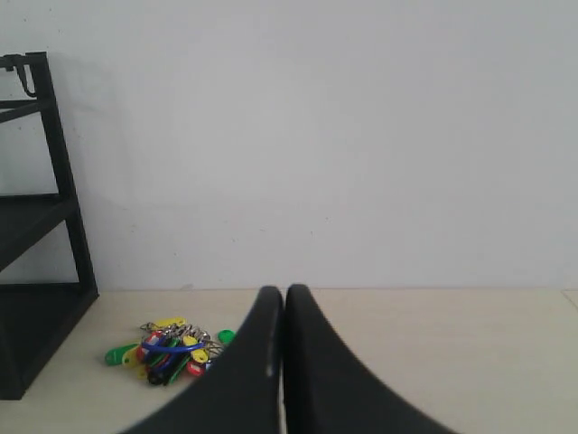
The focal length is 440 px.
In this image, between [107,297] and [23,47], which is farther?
[107,297]

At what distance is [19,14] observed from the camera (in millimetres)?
610

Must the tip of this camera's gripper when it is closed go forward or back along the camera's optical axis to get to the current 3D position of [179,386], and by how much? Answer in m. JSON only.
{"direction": "forward", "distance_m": 0.421}

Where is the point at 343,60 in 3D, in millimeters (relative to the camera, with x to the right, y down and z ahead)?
(75, -185, 597)

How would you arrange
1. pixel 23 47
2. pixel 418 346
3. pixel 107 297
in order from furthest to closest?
1. pixel 107 297
2. pixel 23 47
3. pixel 418 346

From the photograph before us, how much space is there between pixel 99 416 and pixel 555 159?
664 millimetres

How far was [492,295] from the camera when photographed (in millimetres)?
681

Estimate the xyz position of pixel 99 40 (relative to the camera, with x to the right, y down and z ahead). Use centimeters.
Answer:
(-25.6, -21.6, 61.3)

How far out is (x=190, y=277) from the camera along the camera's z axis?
73.7 cm

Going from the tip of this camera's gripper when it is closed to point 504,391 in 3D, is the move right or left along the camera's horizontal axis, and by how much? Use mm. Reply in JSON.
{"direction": "right", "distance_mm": 244}

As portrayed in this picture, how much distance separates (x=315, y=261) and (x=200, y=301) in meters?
0.194

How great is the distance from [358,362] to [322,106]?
563 mm

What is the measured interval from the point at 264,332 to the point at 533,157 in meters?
0.641

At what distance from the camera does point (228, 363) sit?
79 mm

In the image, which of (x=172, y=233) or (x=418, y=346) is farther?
(x=172, y=233)

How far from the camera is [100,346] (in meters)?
0.622

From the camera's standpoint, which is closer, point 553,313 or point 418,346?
point 418,346

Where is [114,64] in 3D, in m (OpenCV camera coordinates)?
(-0.241, -0.186, 0.624)

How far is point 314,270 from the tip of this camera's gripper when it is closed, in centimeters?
60.2

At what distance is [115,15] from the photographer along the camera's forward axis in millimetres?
601

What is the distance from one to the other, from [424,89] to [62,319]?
610mm

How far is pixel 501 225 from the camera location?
0.662 m

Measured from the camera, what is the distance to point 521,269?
26.95 inches

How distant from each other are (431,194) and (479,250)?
119 mm

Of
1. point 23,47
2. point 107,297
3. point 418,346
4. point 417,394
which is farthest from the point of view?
point 107,297

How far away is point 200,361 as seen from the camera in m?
0.560

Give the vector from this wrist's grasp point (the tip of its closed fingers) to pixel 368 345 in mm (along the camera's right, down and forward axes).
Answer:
(106, 162, 469)
